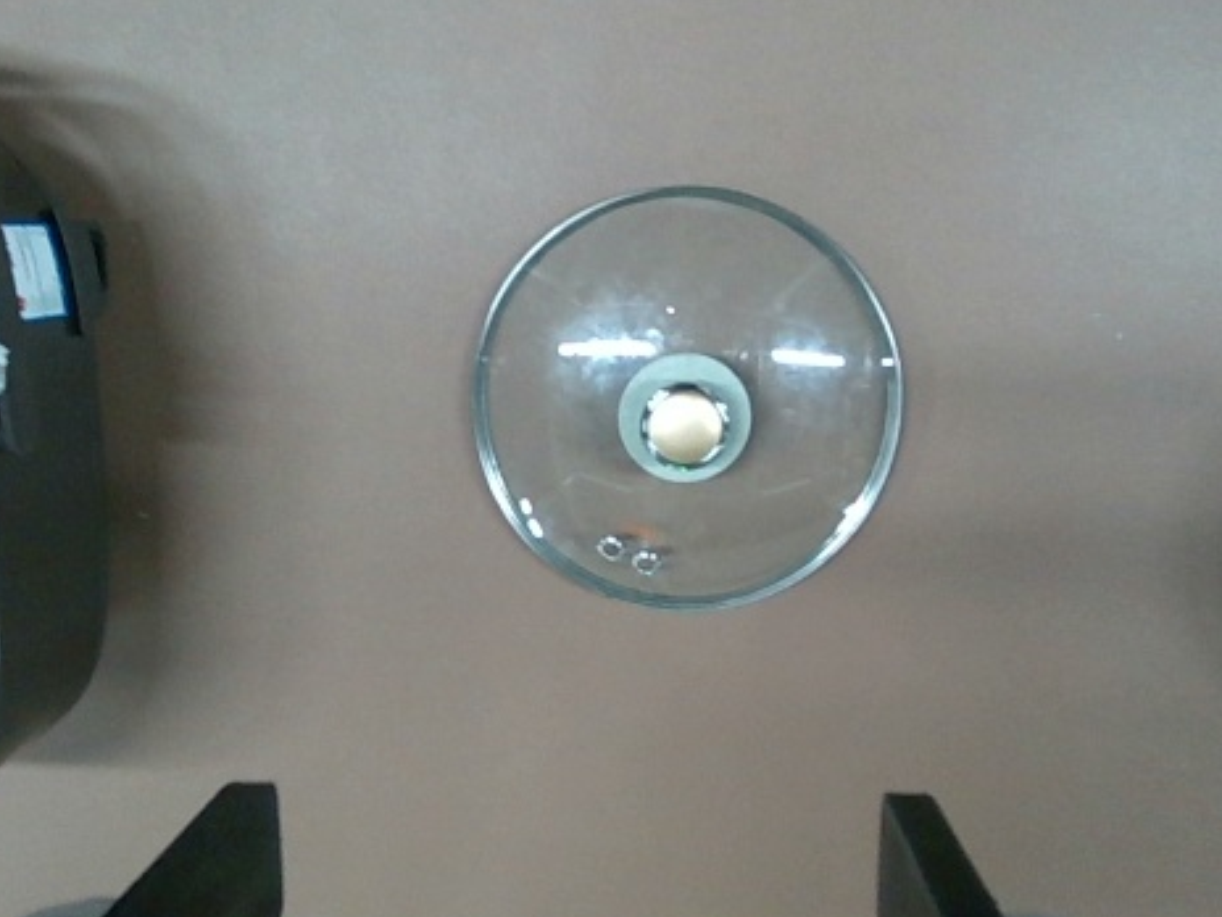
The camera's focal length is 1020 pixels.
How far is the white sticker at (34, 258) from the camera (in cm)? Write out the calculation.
Real size ≈ 4.5 cm
Opposite edges: (27, 223), (46, 318)
Size in pixels = √((46 − 27)² + (318 − 223)²) = 97 px
Depth = focal length × real size ÷ size in pixels = 1020 × 4.5 ÷ 97 = 47.3 cm
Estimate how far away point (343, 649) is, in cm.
61.2
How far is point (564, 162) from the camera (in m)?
0.552
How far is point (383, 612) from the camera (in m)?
0.607
